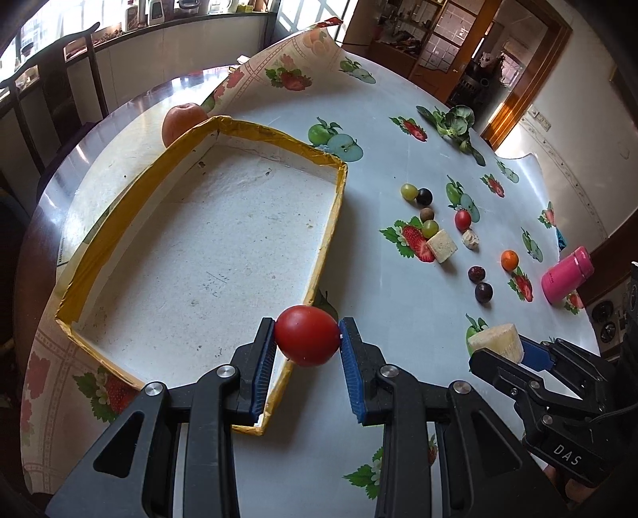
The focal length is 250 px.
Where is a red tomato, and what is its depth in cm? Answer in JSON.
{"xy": [307, 336], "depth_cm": 10.6}
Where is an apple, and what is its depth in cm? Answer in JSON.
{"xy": [182, 119], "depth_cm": 24.0}
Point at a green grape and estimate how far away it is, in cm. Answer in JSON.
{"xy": [408, 191], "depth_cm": 32.6}
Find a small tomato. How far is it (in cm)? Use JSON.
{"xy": [462, 220], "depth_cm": 33.0}
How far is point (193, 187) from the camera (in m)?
0.252
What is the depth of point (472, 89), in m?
1.916
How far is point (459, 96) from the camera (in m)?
2.074
